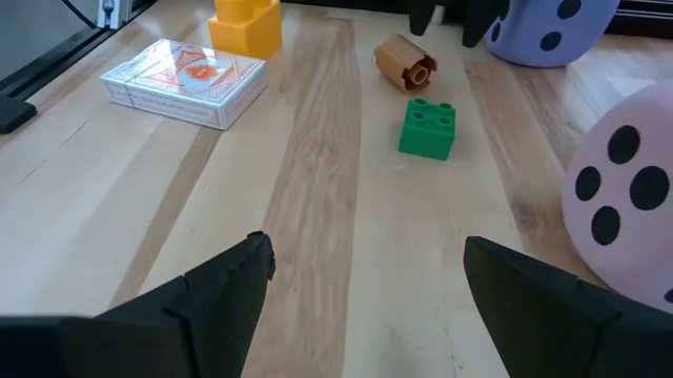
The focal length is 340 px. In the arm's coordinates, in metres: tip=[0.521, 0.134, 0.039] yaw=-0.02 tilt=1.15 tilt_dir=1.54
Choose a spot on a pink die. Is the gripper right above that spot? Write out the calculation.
Pink die: pixel (626, 200)
Where the gripper would land: (356, 319)
Offset right in the image ≈ 0.110 m
Offset up in the image ≈ 0.034 m
Image right, in the arm's axes = (cos(yaw), sin(yaw)) = (cos(-0.02), sin(-0.02)) = (1.000, -0.020)
Image up, in the arm's axes = (-sin(yaw), cos(yaw)) = (0.020, 1.000)
Move = offset right × image right + offset up × image up = 0.110 × (1.000, -0.020) + 0.034 × (0.020, 1.000) = (0.111, 0.032) m
New position = tip + move = (0.521, 0.134) + (0.111, 0.032) = (0.632, 0.166) m
Length of the move = √(0.111² + 0.032²) = 0.116 m
Lined up (within 0.02 m)? 0.116 ≥ 0.02, so no
